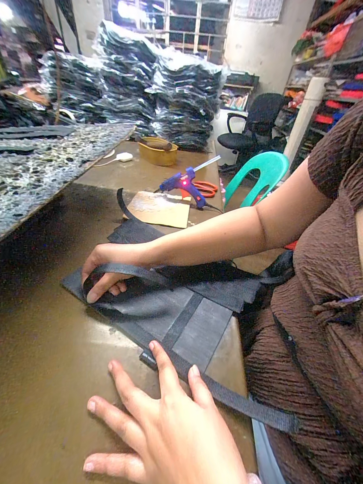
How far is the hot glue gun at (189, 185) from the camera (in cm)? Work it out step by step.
Opposite edges: (217, 155), (202, 209)
Actual size ≈ 14.9 cm
Apparent size = √((217 − 202)² + (209 − 155)²) = 56 px
Focal length ≈ 200 px
Depth = focal length × actual size ÷ apparent size = 200 × 14.9 ÷ 56 = 53.2 cm
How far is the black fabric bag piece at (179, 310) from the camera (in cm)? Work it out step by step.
Opposite edges: (118, 189), (297, 429)
Actual size ≈ 51.5 cm
Apparent size = √((297 − 118)² + (429 − 189)²) = 299 px
Depth = focal length × actual size ÷ apparent size = 200 × 51.5 ÷ 299 = 34.4 cm
